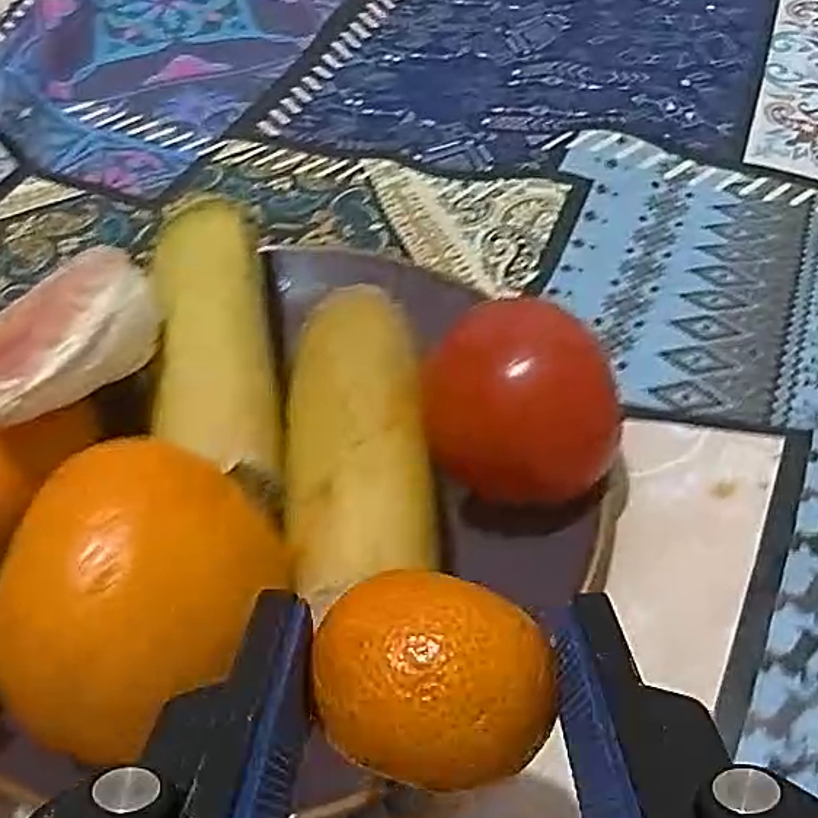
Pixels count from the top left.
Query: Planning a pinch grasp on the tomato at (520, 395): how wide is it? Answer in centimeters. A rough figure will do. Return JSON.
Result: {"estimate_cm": 4}
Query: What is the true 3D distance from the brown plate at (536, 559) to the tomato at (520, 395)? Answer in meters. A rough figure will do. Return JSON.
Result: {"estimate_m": 0.04}
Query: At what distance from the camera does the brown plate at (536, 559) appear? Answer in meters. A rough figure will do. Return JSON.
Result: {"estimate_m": 0.20}
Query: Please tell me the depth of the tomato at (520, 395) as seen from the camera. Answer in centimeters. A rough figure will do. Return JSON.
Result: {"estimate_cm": 20}
